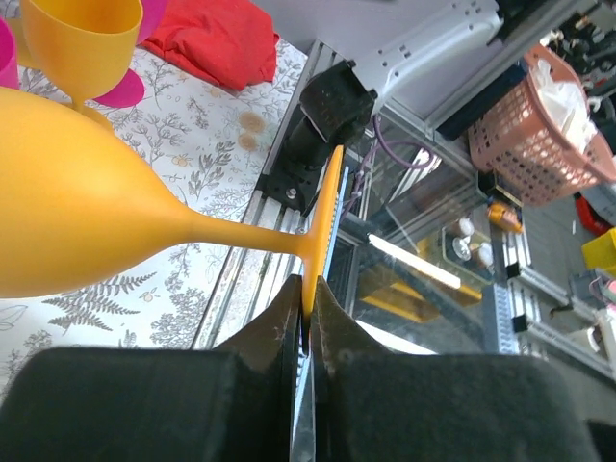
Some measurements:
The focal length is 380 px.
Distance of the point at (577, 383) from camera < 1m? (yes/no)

yes

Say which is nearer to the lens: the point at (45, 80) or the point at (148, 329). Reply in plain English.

Pretty sure it's the point at (148, 329).

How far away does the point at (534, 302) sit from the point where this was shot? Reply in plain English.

About 0.724m.

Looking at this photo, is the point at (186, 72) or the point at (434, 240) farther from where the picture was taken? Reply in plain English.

It would be the point at (434, 240).

